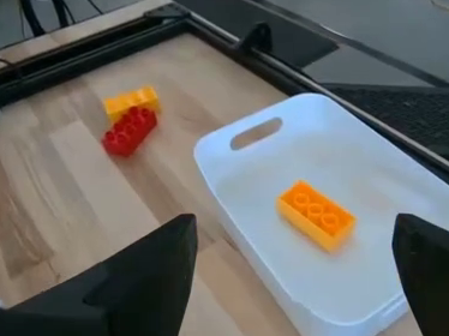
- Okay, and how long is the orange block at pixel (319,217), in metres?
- 0.068 m
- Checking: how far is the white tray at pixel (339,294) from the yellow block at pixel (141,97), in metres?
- 0.333 m
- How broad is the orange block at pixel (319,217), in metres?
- 0.036 m
